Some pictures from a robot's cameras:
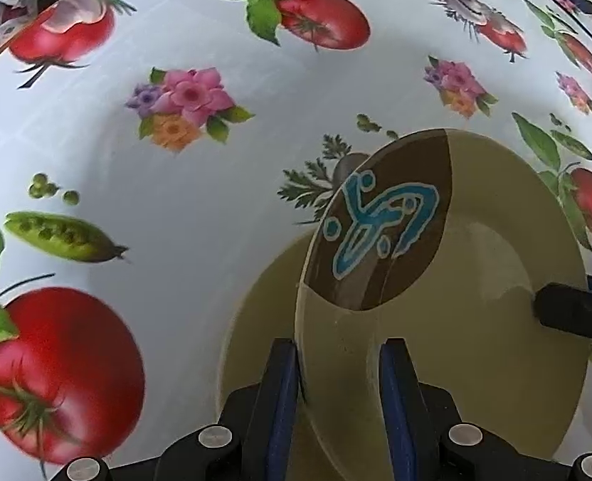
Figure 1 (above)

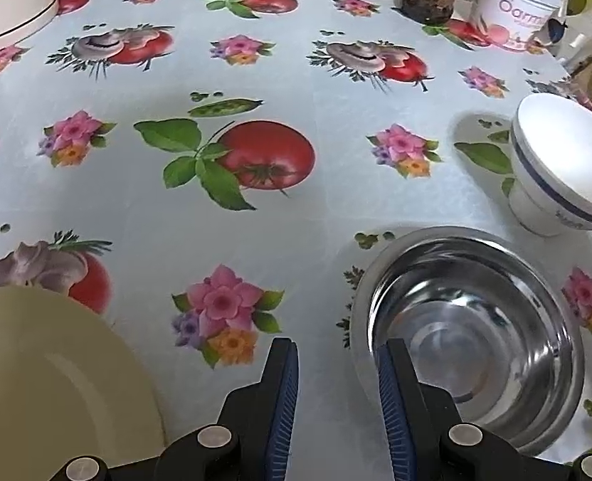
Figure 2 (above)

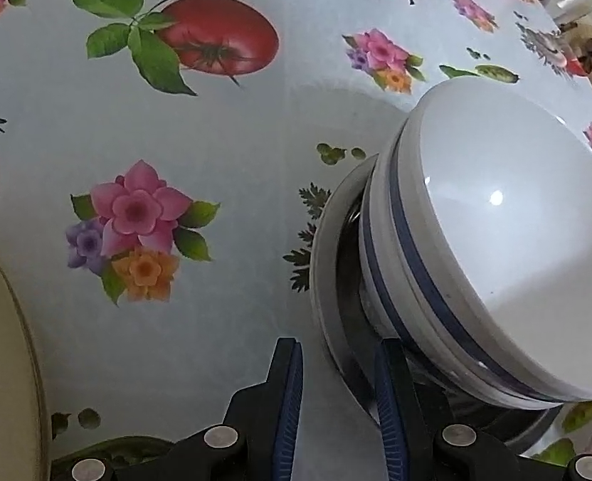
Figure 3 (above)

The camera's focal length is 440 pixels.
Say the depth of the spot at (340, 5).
10.3 in
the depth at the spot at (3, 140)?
5.9 in
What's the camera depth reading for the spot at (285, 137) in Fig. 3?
7.9 in
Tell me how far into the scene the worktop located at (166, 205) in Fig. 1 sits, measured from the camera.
7.1 in
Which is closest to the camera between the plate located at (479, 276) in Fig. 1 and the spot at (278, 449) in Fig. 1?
The spot at (278, 449) in Fig. 1
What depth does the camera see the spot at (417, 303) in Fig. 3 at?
4.1 in
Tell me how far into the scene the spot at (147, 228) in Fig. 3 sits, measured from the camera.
6.3 in
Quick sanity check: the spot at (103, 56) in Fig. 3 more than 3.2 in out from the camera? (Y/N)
Y
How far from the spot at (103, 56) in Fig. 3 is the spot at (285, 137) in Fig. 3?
3.9 in
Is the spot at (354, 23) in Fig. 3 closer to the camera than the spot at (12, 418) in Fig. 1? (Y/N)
N
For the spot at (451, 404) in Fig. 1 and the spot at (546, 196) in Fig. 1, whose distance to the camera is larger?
The spot at (546, 196) in Fig. 1
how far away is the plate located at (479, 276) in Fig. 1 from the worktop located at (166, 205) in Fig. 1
5.3 in
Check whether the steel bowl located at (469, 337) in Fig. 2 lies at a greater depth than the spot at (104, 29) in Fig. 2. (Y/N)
N
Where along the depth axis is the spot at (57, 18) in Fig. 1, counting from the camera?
7.8 in
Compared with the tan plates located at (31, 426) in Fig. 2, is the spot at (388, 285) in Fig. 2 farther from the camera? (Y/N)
Y
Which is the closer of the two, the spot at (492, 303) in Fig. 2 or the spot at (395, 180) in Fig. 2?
The spot at (492, 303) in Fig. 2
